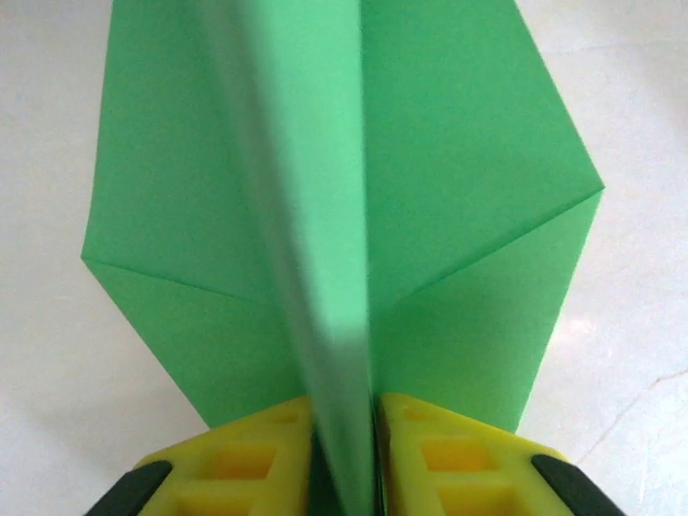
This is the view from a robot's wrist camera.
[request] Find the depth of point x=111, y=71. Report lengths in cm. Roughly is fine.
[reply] 8
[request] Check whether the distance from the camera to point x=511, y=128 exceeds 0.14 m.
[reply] No
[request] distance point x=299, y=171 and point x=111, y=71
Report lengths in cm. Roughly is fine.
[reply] 4
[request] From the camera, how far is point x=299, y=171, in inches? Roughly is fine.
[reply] 3
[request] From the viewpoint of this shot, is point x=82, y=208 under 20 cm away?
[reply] Yes
